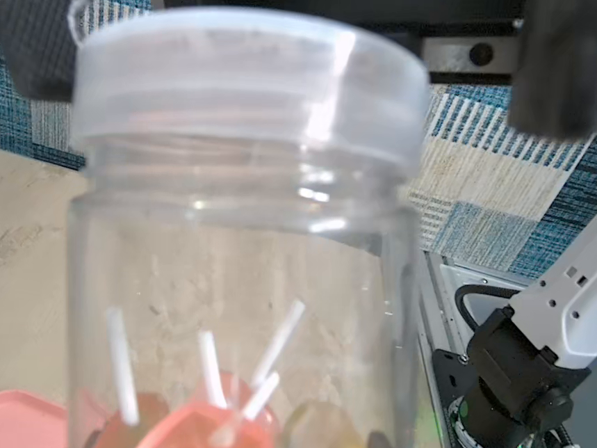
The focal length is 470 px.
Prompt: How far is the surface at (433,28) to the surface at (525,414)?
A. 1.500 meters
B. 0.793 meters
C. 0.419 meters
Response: C

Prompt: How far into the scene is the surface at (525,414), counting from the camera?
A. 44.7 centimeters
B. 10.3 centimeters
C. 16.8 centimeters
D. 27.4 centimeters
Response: A

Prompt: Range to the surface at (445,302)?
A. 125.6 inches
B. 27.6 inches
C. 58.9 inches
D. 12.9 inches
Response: B

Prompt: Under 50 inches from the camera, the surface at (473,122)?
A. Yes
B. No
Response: A

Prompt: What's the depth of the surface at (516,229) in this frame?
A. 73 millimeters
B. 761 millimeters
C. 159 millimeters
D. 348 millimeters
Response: B

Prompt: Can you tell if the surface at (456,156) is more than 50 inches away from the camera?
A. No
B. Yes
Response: A

